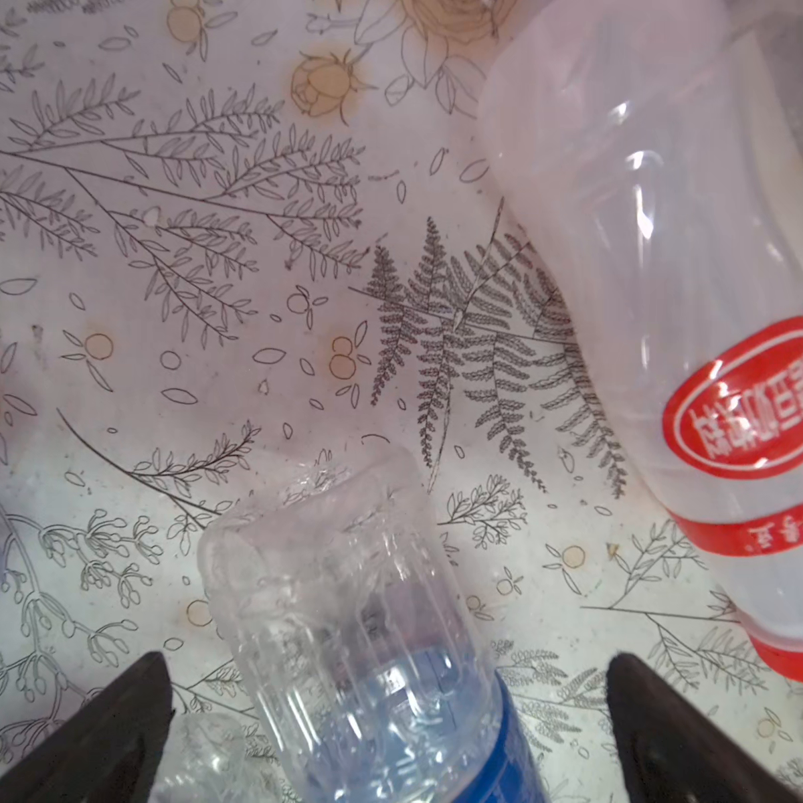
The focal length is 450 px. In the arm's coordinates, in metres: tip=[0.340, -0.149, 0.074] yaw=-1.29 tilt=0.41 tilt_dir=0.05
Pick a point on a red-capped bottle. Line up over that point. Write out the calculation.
Red-capped bottle: pixel (727, 417)
Spot straight below the gripper: (369, 562)
Error right in the image ~ 0.085 m
Error up in the image ~ 0.050 m
Image right, in the arm's axes = (cos(yaw), sin(yaw)) = (cos(-1.29), sin(-1.29)) = (0.277, -0.961)
Image up, in the arm's axes = (-sin(yaw), cos(yaw)) = (0.961, 0.277)
Move = error right * image right + error up * image up = 0.085 * (0.277, -0.961) + 0.050 * (0.961, 0.277) = (0.072, -0.068) m
Target = tip + move = (0.340, -0.149) + (0.072, -0.068) = (0.412, -0.217) m
Distance to move = sqrt(0.072**2 + (-0.068)**2) = 0.099 m
Already lined up (within 0.02 m)? 0.099 >= 0.02, so no
